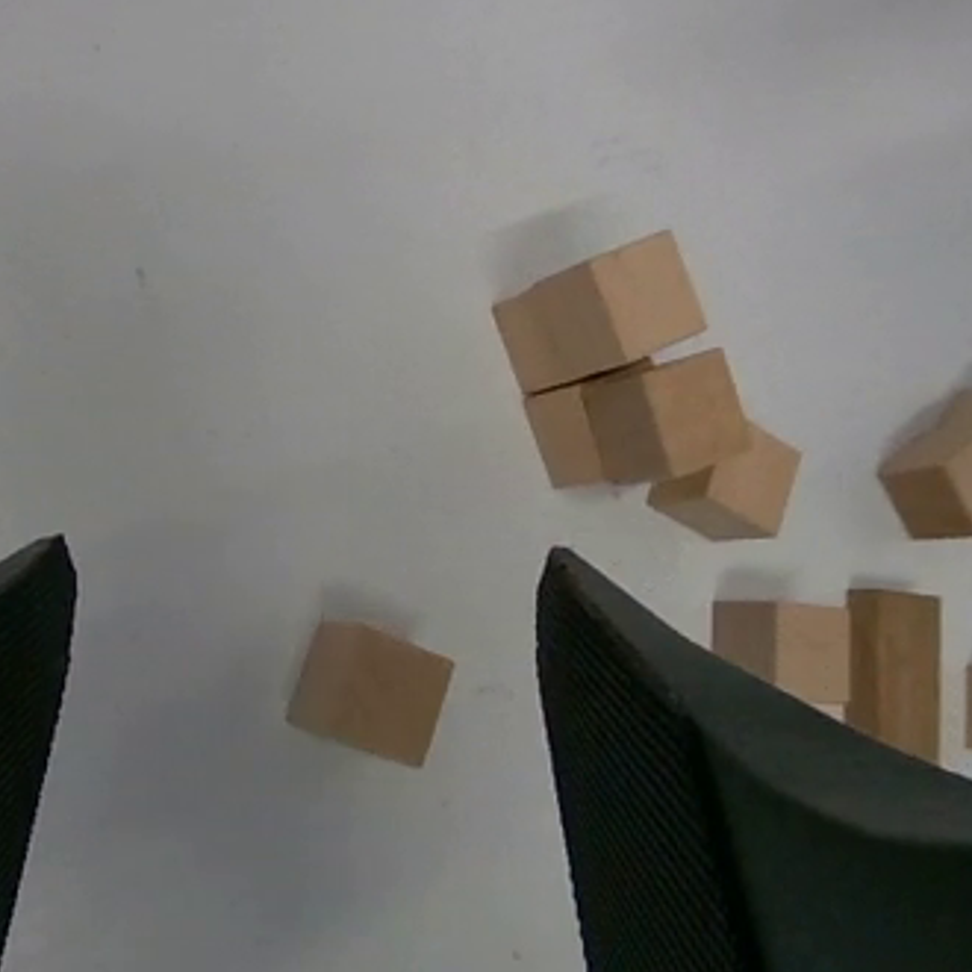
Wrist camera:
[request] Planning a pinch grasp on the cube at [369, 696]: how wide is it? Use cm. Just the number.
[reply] 3.9
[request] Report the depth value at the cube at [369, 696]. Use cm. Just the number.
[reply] 29.9
